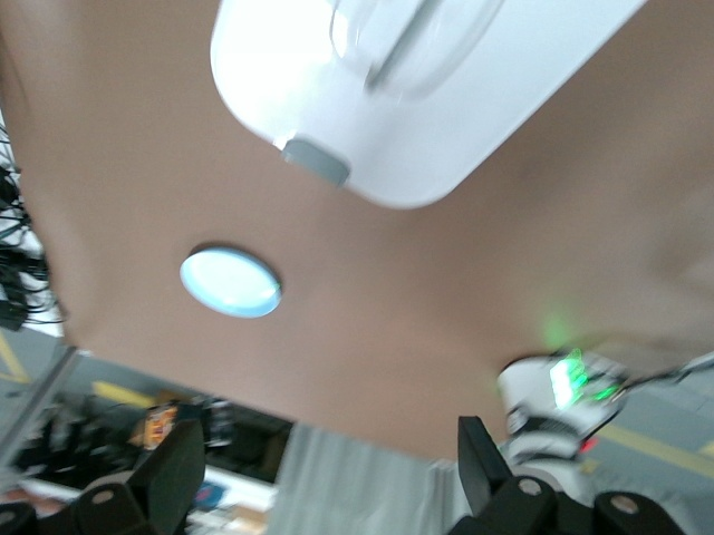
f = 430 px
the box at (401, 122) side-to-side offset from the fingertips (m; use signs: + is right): 0.05
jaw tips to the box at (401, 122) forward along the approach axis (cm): 22
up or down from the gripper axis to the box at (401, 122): up
